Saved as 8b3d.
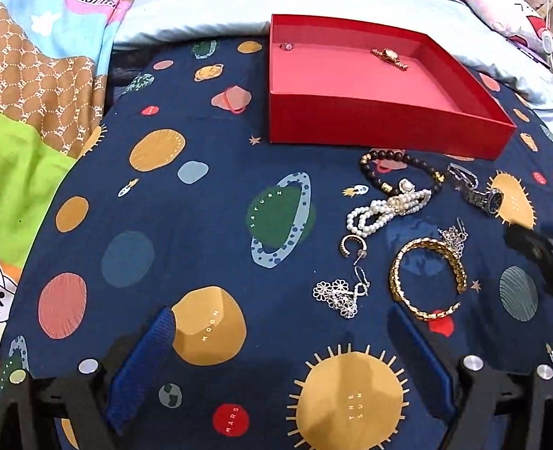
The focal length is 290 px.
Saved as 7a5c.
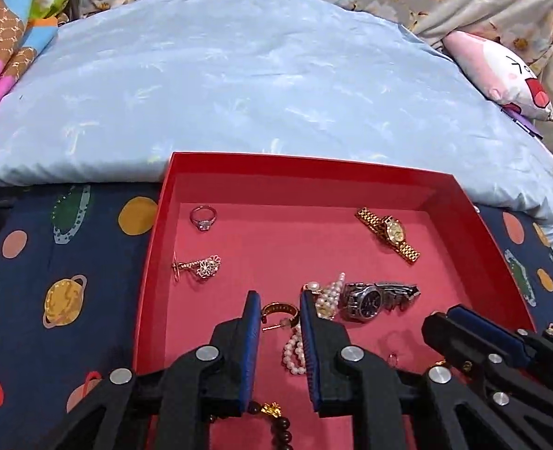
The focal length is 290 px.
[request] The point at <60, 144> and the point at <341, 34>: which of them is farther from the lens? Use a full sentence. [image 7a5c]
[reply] Of the point at <60, 144> and the point at <341, 34>, the more remote from the camera is the point at <341, 34>.
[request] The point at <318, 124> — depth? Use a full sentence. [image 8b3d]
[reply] From where the picture was taken, the point at <318, 124> is about 212 mm away.
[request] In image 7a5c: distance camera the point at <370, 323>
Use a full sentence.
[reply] The camera sees the point at <370, 323> at a depth of 176 mm.
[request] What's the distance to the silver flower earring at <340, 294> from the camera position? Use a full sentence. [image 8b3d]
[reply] The silver flower earring at <340, 294> has a depth from the camera of 166 mm.
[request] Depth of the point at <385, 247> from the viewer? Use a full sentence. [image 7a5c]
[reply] Looking through the camera, the point at <385, 247> is about 220 mm away.
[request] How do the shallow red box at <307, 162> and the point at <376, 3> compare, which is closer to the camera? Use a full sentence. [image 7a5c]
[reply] Comparing the shallow red box at <307, 162> with the point at <376, 3>, the nearer to the camera is the shallow red box at <307, 162>.
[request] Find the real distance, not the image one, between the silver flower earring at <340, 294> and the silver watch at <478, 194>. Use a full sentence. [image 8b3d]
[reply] distance from the silver flower earring at <340, 294> to the silver watch at <478, 194> is roughly 153 mm
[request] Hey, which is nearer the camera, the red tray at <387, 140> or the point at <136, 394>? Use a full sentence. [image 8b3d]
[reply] Out of the red tray at <387, 140> and the point at <136, 394>, closest to the camera is the point at <136, 394>.
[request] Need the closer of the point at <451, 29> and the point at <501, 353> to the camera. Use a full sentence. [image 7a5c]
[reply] Checking the point at <451, 29> against the point at <501, 353>, the one with less depth is the point at <501, 353>.
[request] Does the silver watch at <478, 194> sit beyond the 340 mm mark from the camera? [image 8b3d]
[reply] No.
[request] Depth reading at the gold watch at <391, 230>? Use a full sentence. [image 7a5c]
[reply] The gold watch at <391, 230> appears at a camera distance of 217 mm.
